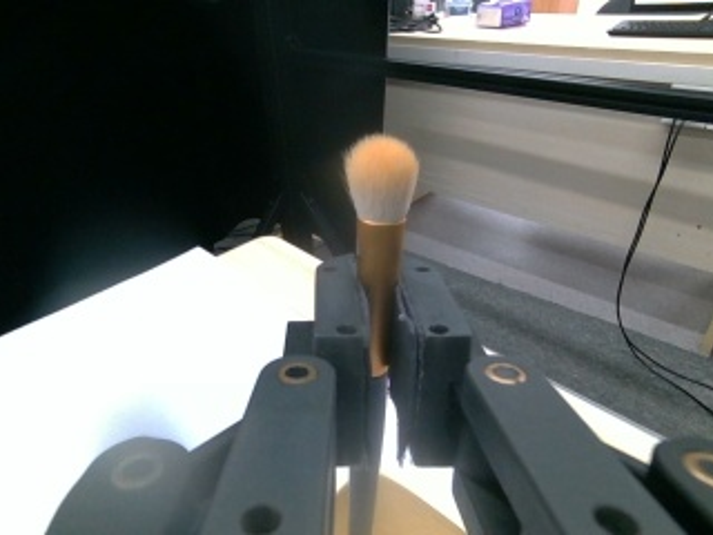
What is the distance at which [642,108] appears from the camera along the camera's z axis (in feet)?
2.625

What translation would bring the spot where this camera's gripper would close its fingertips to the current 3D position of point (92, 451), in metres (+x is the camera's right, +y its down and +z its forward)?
(-0.194, 0.125, 0.225)

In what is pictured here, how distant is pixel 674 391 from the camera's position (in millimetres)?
1216

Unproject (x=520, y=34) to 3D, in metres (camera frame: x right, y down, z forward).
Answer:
(0.439, -0.627, 1.319)

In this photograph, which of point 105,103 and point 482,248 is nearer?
point 105,103

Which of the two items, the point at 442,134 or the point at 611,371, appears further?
the point at 442,134

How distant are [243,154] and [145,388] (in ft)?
3.573

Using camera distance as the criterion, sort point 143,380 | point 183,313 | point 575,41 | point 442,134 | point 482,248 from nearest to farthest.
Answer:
point 143,380 < point 183,313 < point 575,41 < point 442,134 < point 482,248

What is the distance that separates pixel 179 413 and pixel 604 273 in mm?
1557

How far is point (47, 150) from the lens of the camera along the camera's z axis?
100.6 cm

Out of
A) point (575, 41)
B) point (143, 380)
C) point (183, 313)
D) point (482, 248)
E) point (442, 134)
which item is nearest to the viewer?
point (143, 380)

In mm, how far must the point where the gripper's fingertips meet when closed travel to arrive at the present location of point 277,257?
486

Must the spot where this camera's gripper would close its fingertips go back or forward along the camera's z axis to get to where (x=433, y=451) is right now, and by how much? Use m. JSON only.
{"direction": "back", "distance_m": 0.031}

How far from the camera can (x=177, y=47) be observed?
114.6 centimetres

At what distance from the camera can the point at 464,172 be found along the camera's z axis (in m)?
1.532

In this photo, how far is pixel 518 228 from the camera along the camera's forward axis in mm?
1863

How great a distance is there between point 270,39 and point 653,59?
88.3 cm

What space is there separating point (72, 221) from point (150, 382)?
87.6 cm

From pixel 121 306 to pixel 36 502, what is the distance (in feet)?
0.699

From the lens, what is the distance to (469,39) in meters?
1.318

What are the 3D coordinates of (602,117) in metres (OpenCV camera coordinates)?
(0.595, -0.365, 1.200)

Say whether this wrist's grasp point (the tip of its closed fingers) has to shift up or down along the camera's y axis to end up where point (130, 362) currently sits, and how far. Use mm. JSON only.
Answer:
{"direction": "down", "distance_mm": 75}

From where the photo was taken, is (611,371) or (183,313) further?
(611,371)

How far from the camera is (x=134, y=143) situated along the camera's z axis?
3.725 feet

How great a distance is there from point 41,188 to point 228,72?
21.75 inches

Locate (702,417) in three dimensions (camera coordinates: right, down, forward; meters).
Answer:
(0.795, 0.346, 1.151)

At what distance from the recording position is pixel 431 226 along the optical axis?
6.307 ft
